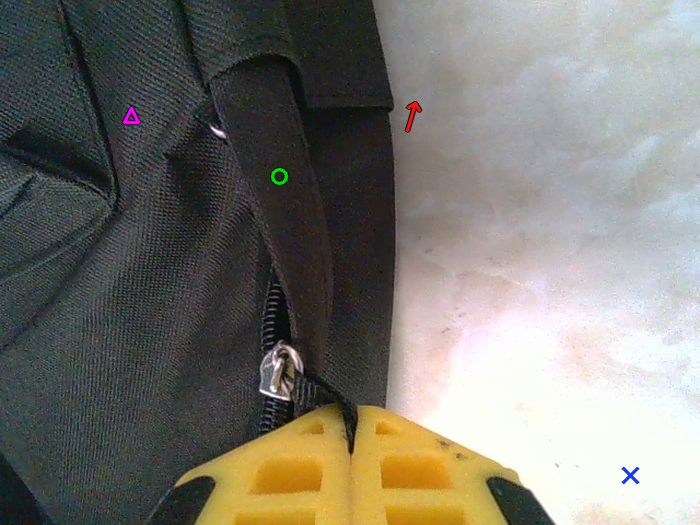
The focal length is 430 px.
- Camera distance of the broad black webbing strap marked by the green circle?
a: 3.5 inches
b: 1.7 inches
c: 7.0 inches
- a
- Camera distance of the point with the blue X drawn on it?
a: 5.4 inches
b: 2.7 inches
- a
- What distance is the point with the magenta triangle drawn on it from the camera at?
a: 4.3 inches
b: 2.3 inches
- a
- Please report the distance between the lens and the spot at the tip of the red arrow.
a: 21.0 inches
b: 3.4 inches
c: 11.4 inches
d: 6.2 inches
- d
